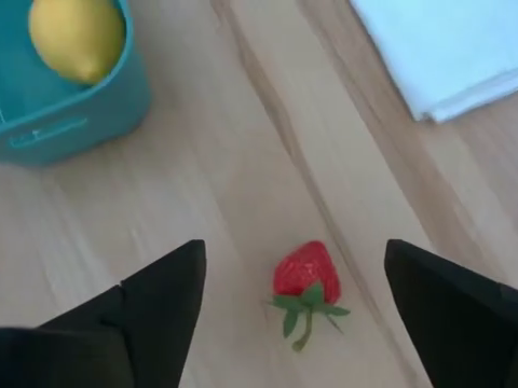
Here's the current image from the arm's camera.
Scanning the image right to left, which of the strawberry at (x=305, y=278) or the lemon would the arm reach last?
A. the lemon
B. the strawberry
A.
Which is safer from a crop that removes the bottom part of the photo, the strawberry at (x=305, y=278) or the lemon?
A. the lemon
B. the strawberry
A.
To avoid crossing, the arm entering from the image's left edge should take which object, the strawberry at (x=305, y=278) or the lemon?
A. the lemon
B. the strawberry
A.
